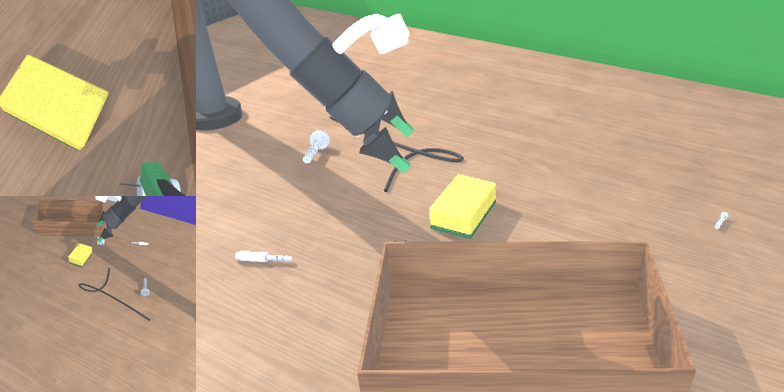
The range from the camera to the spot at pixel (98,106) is 21.0 centimeters.
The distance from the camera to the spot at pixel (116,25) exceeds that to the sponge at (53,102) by 7.7 centimeters.
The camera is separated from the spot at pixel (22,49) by 25.2 centimeters.
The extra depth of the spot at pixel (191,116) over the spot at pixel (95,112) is 3.8 centimeters.
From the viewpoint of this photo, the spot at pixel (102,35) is 27.4 centimeters away.
